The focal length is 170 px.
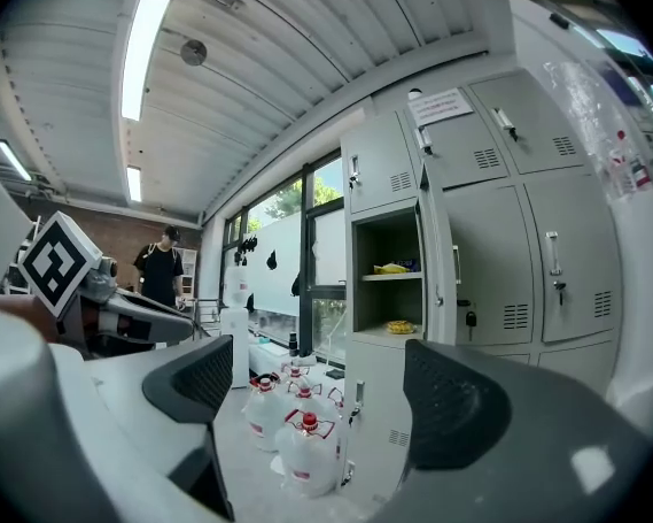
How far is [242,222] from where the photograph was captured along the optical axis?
9.697ft

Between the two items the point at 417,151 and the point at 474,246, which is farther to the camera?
the point at 417,151

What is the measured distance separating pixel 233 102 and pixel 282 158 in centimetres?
82.5

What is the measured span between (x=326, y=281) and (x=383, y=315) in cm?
80.8

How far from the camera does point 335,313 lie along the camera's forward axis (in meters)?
1.581

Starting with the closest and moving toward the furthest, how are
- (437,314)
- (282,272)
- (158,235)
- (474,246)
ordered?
(437,314) < (474,246) < (282,272) < (158,235)

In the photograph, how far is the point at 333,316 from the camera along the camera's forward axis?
159.6cm

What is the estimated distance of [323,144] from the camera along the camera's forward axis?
1.640 m

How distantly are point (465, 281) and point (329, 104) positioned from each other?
5.937ft

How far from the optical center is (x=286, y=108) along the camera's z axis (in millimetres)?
1431

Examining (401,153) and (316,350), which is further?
(316,350)

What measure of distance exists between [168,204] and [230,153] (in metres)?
2.456

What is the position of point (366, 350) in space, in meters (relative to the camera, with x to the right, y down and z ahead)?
(0.141, 0.306, 0.563)

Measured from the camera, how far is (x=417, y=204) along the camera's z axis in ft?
1.605

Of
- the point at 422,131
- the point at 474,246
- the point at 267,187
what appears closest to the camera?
the point at 474,246

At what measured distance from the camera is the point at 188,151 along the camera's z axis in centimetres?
171.6

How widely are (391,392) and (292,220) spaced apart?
1.978m

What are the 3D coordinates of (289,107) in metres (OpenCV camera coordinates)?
(-0.365, -1.608, 1.424)

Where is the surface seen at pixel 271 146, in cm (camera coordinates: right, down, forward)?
(-67.9, -144.2, 187.1)

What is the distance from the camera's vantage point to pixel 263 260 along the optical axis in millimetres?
2423

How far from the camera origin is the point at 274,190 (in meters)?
2.427

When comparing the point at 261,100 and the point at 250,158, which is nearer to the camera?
the point at 261,100

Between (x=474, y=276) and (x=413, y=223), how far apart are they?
0.366 m
